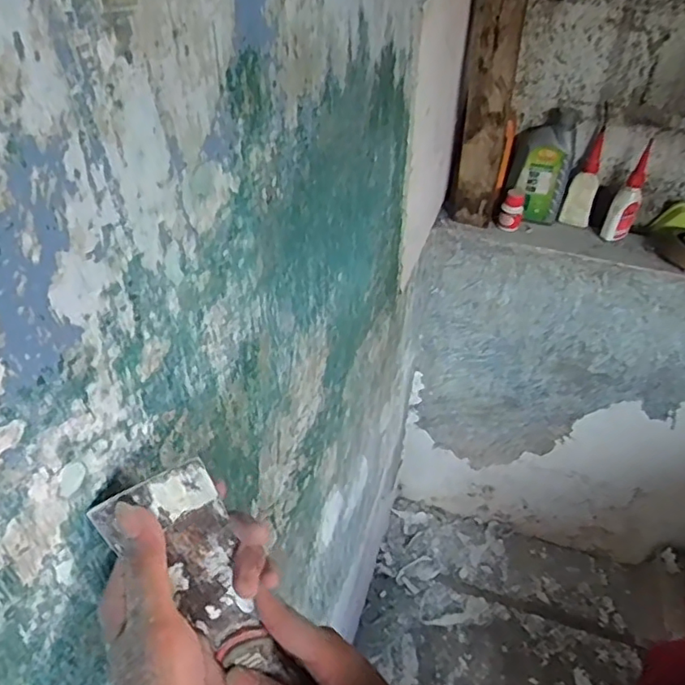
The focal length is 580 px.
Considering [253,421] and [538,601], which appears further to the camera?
[538,601]

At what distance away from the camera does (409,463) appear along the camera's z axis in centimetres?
159.8

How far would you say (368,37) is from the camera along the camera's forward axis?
0.529 m

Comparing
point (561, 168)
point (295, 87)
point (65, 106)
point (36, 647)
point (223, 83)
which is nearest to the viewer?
point (65, 106)

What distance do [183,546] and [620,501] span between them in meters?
1.385

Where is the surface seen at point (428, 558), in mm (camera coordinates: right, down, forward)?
(233, 590, 1587)

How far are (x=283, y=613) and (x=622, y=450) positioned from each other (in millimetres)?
1212

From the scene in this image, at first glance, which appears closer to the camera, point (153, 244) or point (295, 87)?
point (153, 244)

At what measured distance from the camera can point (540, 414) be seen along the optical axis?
1334 millimetres

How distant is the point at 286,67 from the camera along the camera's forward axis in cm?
38.3

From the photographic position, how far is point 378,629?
1.489 metres

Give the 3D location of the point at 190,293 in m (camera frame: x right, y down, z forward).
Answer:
(-0.087, -0.028, 0.332)

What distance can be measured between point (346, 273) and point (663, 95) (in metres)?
0.721

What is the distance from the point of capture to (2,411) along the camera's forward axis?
8.66 inches

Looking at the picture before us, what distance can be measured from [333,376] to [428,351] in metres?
0.688

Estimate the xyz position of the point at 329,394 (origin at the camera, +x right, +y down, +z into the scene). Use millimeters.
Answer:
(-15, 60, 682)

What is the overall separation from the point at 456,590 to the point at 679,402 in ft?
2.481

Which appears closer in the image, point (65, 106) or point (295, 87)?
point (65, 106)

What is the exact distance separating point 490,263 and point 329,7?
0.786 meters

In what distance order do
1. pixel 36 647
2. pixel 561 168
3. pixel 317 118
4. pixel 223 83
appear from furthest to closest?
1. pixel 561 168
2. pixel 317 118
3. pixel 223 83
4. pixel 36 647

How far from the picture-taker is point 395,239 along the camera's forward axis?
82.6 centimetres

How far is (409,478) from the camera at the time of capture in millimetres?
1651

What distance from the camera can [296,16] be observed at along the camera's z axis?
38.1 centimetres
